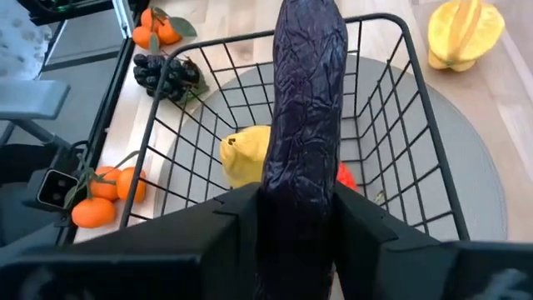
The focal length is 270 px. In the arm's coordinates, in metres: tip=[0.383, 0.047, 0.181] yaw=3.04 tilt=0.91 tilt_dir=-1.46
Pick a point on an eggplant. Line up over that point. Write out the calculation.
Eggplant: at (303, 108)
Spot straight below the gripper: (292, 193)
Error right in the picture ≈ 0.011 m
Error up in the picture ≈ 0.015 m
Picture right, in the arm's axes = (cos(yaw), sin(yaw)) = (cos(3.04), sin(3.04)) = (-0.995, 0.101)
Picture up, in the arm's axes = (-sin(yaw), cos(yaw)) = (-0.101, -0.995)
Move = error right × picture right + error up × picture up = 0.011 × (-0.995, 0.101) + 0.015 × (-0.101, -0.995) = (-0.012, -0.014) m
New position = tip + move = (0.383, 0.047) + (-0.012, -0.014) = (0.371, 0.033) m
Length of the move = √((-0.012)² + (-0.014)²) = 0.018 m
Lined up already (within 0.02 m)? 0.018 < 0.02, so yes
